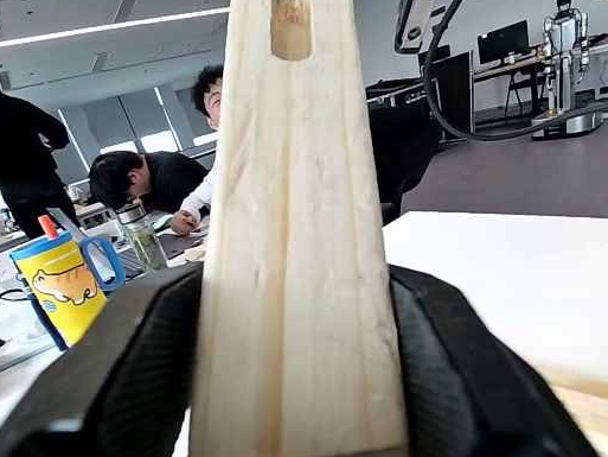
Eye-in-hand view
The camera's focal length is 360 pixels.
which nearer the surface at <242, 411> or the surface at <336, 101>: the surface at <242, 411>
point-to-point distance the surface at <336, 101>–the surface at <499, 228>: 59.3 centimetres
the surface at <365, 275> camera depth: 7.7 centimetres
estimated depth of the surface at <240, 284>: 7.6 centimetres
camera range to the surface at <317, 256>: 7.9 centimetres
